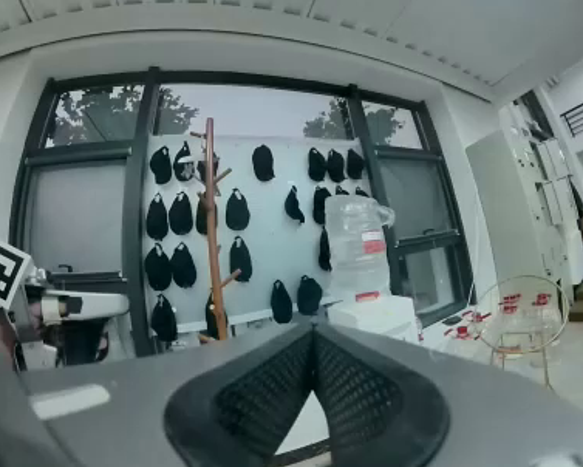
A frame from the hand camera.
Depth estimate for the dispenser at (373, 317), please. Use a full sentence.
Seen from the camera, the dispenser at (373, 317) lies at a depth of 35.0 in.
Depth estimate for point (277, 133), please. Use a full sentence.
Seen from the camera, point (277, 133) lies at a depth of 66.6 in.
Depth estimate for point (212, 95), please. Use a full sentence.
Seen from the camera, point (212, 95) lies at a depth of 63.0 in.
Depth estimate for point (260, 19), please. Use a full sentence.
Seen from the camera, point (260, 19) lies at a depth of 52.2 in.
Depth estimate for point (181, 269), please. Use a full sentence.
Seen from the camera, point (181, 269) lies at a depth of 52.3 in.
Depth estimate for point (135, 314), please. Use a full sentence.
Seen from the camera, point (135, 314) lies at a depth of 46.4 in.
